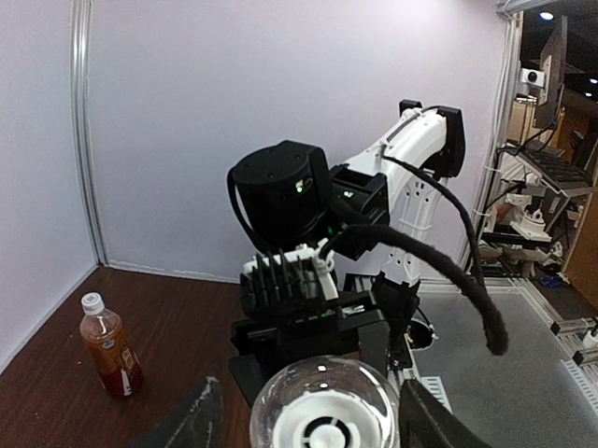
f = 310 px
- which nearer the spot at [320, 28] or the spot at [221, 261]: The spot at [320, 28].
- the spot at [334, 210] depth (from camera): 26.0cm.
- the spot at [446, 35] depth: 54.4cm.
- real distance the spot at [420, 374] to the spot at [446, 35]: 69.4cm.
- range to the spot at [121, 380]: 39.4cm.
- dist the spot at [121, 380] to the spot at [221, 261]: 42.7cm.
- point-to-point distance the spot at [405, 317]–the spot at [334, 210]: 35.6cm.
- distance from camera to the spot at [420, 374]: 51.1cm.
